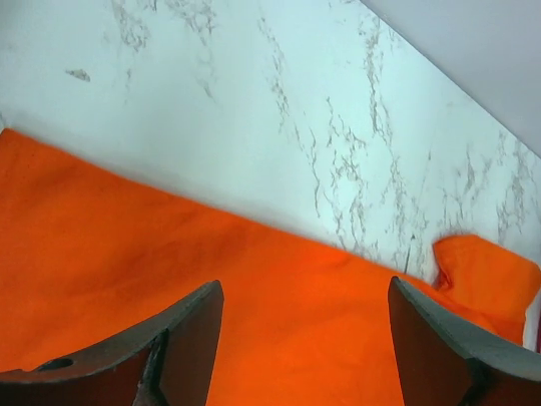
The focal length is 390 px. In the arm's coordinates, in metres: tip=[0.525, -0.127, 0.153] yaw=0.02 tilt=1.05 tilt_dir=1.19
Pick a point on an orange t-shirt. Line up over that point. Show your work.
Orange t-shirt: at (89, 251)
Going straight down, the gripper lands at: (192, 278)
Offset right in the image ≈ -0.061 m
Offset up in the image ≈ 0.017 m
Image right, in the arm's axes = (cos(yaw), sin(yaw)) = (cos(0.02), sin(0.02)) = (1.000, 0.020)
Image up, in the arm's axes = (-sin(yaw), cos(yaw)) = (-0.020, 1.000)
Move = offset right × image right + offset up × image up = -0.061 × (1.000, 0.020) + 0.017 × (-0.020, 1.000) = (-0.061, 0.016) m
New position = tip + move = (0.525, -0.127) + (-0.061, 0.016) = (0.464, -0.111) m
Length of the move = √((-0.061)² + 0.016²) = 0.063 m
Lined up before moving (within 0.02 m)? 0.063 ≥ 0.02, so no
